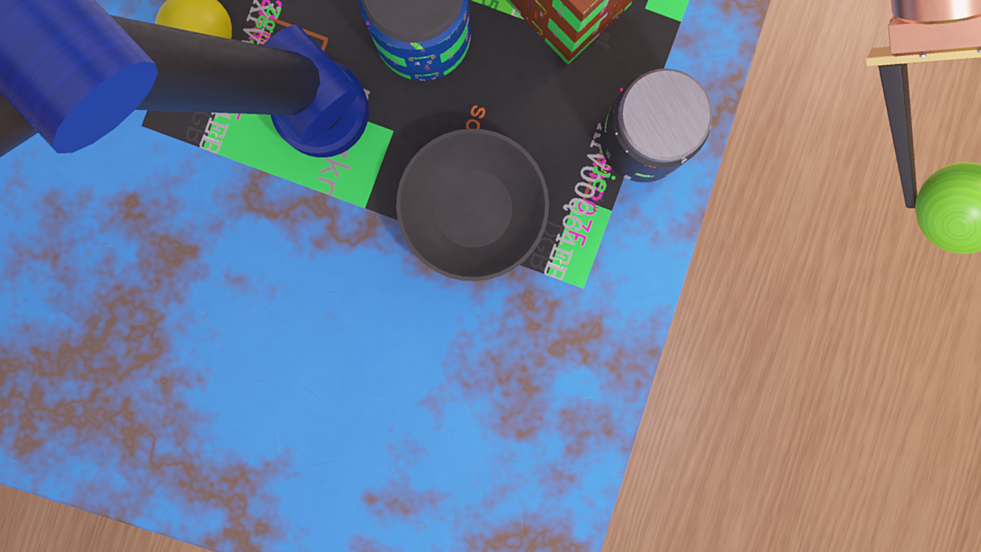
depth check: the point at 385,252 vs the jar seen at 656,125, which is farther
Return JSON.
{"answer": "point at 385,252"}
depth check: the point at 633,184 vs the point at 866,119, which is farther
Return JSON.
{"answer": "point at 866,119"}
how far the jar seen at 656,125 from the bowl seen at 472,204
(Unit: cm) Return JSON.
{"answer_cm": 18.1}
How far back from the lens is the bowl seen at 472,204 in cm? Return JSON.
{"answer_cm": 93.6}
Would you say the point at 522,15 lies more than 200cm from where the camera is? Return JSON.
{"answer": false}
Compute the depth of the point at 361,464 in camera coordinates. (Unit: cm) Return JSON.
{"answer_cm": 93.5}
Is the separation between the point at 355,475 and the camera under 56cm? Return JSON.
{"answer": false}
